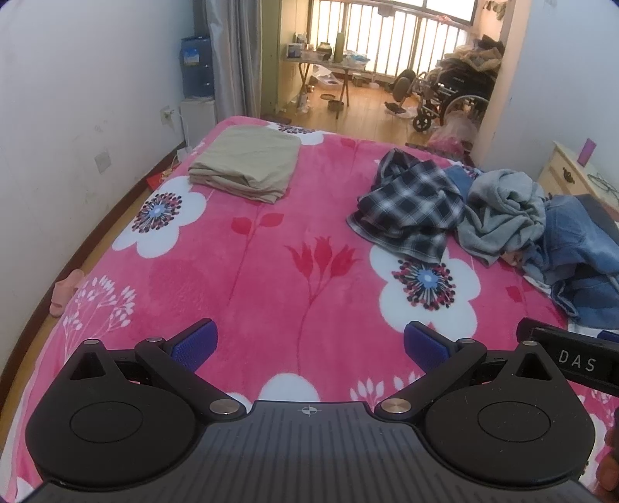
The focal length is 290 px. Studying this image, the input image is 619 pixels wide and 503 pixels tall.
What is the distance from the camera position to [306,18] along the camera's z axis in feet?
6.002

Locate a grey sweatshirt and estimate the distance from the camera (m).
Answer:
(503, 209), 0.551 m

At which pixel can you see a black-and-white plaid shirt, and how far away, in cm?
(410, 209), 53.2 cm

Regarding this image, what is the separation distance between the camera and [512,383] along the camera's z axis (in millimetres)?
61

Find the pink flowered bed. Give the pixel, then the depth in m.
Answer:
[271, 271], 0.489 m

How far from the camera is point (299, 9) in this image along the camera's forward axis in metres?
1.625

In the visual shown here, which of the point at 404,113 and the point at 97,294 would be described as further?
the point at 404,113

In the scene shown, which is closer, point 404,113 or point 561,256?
point 561,256

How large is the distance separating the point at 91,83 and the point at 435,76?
2111 millimetres

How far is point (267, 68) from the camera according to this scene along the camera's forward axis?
1.675 meters

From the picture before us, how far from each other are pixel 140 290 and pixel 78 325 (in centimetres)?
14.1

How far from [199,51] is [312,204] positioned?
1262 mm

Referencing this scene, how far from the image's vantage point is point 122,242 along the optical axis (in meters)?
0.514

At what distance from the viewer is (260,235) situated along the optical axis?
542mm

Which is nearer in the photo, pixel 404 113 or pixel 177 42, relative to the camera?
pixel 177 42

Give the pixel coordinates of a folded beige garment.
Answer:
(248, 166)

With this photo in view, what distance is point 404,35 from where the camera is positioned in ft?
7.449

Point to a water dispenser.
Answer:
(197, 74)

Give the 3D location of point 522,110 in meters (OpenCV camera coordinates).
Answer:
(1.209, -0.836, 1.186)

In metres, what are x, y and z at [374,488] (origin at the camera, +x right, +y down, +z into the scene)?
(0.011, 0.042, 0.039)

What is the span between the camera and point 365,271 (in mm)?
507

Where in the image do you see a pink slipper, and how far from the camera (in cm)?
(64, 290), 86.4 cm

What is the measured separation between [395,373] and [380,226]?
27.8 cm
